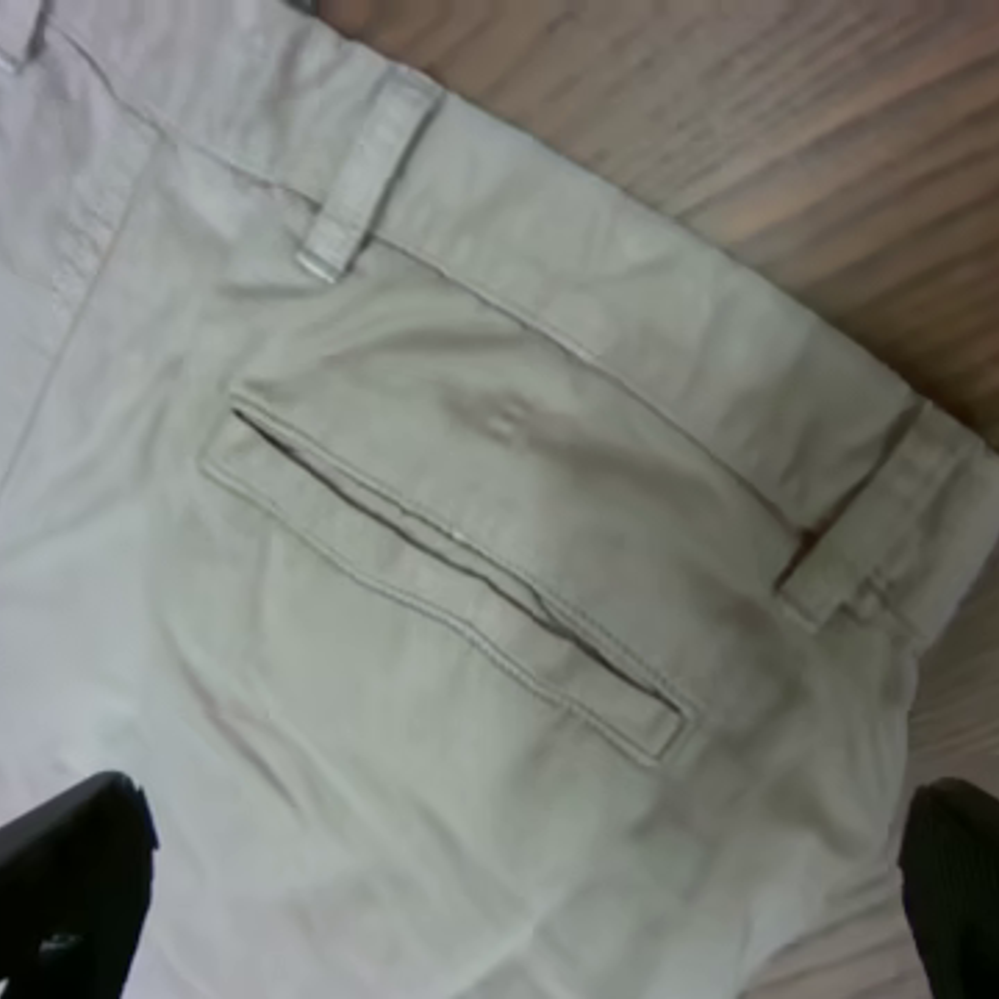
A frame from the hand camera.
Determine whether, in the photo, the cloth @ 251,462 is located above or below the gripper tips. above
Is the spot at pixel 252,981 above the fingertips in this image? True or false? false
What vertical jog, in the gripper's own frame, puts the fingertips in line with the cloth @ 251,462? down by 0.026 metres
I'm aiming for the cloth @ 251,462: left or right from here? left
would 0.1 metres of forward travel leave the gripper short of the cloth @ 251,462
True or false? true
